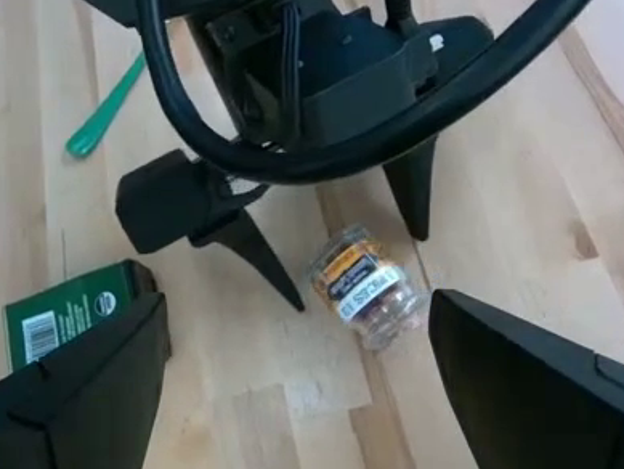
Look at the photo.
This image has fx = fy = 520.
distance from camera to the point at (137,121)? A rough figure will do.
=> 14 inches
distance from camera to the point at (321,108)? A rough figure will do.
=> 7 inches
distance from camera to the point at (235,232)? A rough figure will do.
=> 9 inches
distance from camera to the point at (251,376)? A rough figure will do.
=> 11 inches
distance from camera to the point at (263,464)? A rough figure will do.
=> 11 inches
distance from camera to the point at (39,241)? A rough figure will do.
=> 13 inches
